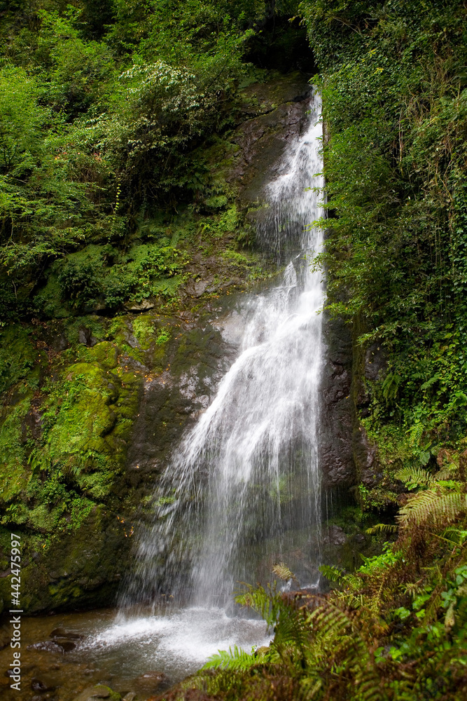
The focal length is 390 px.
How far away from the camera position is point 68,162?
9.72 m

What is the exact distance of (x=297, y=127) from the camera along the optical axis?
36.6 feet

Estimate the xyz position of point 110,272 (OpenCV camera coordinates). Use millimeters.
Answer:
(-3147, -2005, 9922)

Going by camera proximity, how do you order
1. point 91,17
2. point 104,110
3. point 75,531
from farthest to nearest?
1. point 91,17
2. point 104,110
3. point 75,531

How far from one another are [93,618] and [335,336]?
593 centimetres

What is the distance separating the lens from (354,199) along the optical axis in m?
5.96

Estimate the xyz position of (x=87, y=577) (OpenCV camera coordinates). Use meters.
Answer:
(-2.28, 3.54, 6.02)

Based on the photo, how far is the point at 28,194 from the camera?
900cm

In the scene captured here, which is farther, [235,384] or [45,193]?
[45,193]

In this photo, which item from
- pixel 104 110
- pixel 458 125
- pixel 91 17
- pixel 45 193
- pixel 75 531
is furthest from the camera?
pixel 91 17

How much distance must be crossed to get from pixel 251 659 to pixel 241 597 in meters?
0.43

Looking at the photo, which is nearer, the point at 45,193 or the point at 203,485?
the point at 203,485

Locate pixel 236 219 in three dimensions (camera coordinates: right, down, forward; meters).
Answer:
(0.08, -3.53, 10.40)

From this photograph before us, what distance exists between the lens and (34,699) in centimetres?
413

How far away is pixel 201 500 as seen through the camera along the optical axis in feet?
20.9

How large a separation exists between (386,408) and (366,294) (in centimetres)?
170

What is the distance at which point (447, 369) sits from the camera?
500cm

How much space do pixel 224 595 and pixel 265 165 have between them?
10195 millimetres

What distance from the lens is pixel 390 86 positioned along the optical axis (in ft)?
21.0

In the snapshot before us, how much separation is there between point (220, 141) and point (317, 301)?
22.8 feet

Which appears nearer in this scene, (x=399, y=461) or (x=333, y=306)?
(x=399, y=461)

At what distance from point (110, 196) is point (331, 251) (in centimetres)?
692

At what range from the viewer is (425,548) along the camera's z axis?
9.52ft
